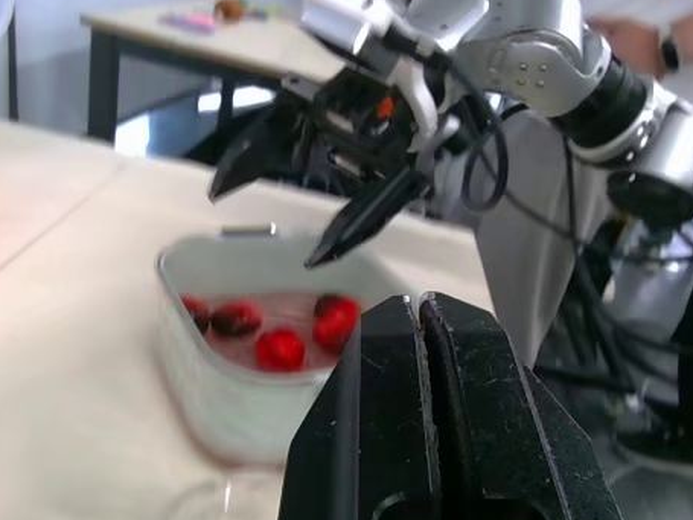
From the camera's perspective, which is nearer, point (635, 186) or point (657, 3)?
point (635, 186)

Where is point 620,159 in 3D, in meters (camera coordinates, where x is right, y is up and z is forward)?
(0.181, 0.066, 0.389)

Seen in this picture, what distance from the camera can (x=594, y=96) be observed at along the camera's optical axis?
0.36 metres

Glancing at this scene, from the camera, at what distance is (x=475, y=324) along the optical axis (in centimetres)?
7.7

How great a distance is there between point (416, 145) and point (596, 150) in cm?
14.3

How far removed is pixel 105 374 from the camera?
380 mm

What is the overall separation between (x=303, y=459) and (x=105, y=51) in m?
1.26

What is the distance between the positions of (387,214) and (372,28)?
0.10m

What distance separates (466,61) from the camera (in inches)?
13.64

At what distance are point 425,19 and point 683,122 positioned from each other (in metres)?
0.18

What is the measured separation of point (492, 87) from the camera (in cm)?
36.0

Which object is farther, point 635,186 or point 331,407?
point 635,186

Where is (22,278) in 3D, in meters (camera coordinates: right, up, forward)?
(-0.246, -0.014, 0.458)

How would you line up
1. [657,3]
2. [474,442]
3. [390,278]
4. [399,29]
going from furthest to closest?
[657,3] → [390,278] → [399,29] → [474,442]

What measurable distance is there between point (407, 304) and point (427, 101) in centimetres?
25.4

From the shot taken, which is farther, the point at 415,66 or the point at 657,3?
the point at 657,3

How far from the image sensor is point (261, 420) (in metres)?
0.31

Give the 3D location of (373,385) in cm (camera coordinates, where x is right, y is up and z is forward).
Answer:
(0.3, -1.4, 6.8)

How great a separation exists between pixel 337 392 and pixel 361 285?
0.36 meters

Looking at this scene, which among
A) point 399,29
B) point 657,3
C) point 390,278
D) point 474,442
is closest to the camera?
point 474,442

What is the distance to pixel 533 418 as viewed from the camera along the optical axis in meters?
0.06

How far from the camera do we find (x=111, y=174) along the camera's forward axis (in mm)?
638

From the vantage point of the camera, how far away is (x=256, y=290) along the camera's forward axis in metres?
0.42
